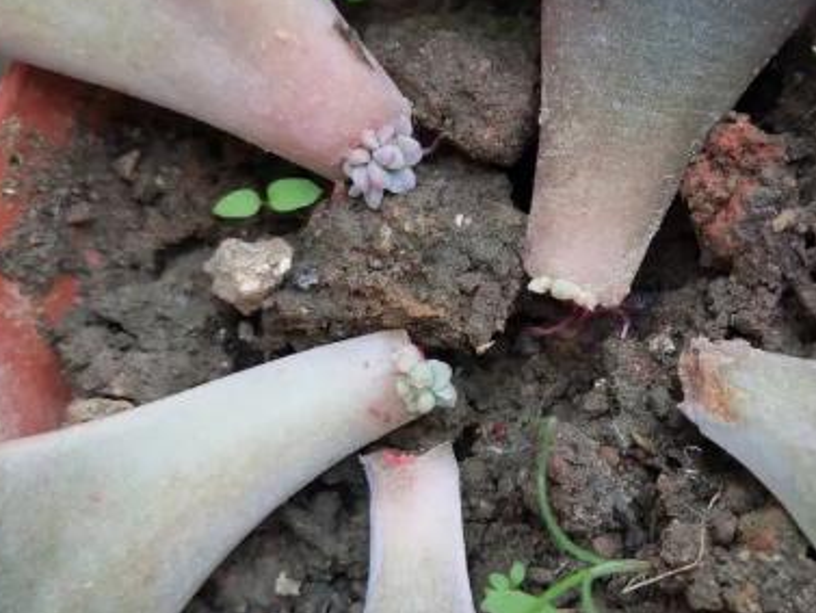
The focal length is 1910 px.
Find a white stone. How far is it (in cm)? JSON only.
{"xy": [249, 271], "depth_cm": 16.9}
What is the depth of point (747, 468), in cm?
16.2
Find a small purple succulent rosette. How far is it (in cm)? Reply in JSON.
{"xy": [384, 163], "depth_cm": 16.9}
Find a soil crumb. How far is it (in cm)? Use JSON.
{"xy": [405, 265], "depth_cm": 16.8}
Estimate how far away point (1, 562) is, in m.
0.160
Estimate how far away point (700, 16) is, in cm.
16.4
